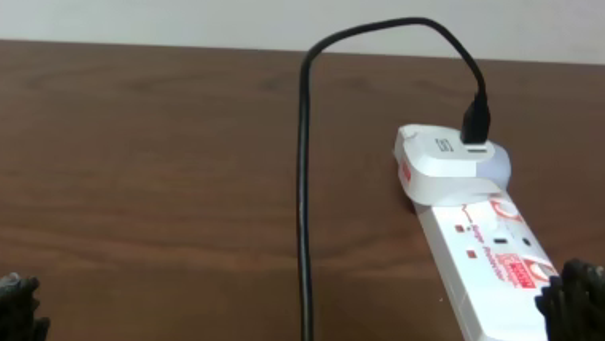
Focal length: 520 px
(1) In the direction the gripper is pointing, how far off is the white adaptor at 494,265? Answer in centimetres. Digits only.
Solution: 16.8
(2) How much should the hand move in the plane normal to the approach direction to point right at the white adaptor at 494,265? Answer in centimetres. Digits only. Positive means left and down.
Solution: -12.4, 12.4
